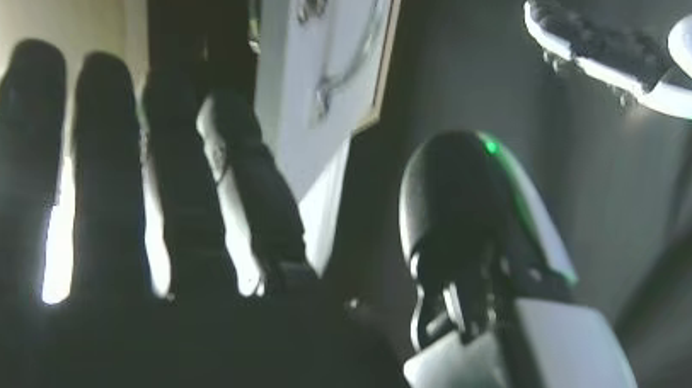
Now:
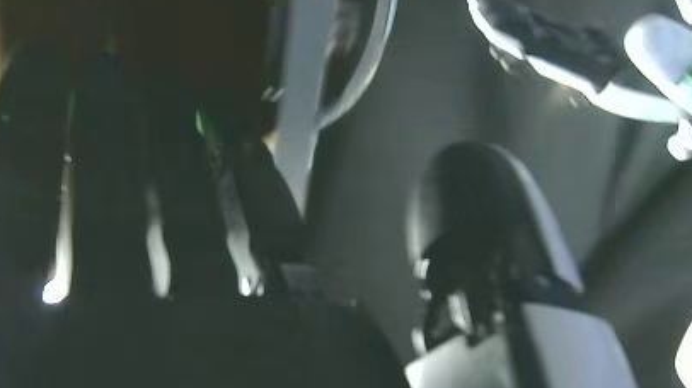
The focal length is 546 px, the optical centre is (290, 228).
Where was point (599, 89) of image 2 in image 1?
[647, 89]
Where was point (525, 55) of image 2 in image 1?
[574, 56]
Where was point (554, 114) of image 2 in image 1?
[617, 125]
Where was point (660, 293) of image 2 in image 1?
out of view
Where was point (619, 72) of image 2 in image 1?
[666, 72]
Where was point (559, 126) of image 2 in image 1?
[622, 137]
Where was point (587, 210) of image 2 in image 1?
[650, 221]
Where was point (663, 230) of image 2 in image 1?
out of view
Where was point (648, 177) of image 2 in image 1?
out of view
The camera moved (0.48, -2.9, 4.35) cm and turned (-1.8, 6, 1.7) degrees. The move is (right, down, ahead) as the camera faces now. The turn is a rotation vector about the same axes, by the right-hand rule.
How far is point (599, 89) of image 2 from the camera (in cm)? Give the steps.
In image 1: (647, 89)
Lens distortion: too large to triangulate
Depth ~ 43.3 cm
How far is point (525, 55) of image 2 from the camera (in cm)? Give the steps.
In image 1: (574, 56)
Lens distortion: too large to triangulate
Depth ~ 44.3 cm
